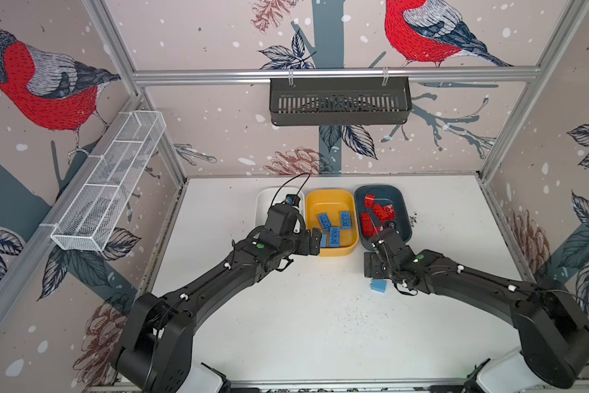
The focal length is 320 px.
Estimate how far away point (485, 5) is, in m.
0.837
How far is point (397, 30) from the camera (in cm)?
88.6
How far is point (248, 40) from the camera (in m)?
0.896
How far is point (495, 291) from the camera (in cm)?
50.9
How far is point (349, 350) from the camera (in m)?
0.837
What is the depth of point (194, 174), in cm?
126.3
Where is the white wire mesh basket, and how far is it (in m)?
(86, 225), 0.707 m
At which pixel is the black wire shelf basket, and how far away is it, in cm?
(315, 102), 108.1 cm
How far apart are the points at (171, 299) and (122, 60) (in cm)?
75.7
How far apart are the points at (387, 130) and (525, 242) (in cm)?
58.5
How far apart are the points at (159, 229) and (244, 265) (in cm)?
70.5
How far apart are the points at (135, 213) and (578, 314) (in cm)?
108.5
